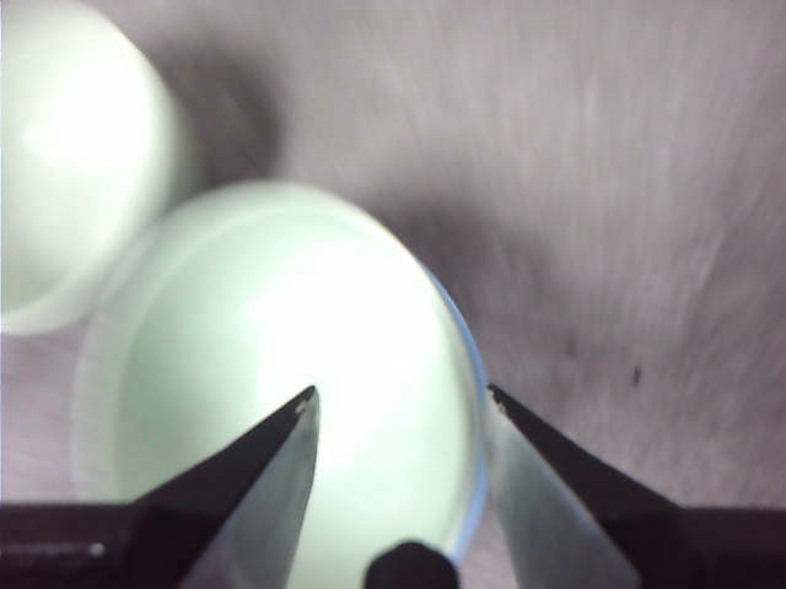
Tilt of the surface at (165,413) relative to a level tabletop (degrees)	53°
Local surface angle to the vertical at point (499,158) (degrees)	90°
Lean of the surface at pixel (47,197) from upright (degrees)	36°
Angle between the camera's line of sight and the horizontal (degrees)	69°
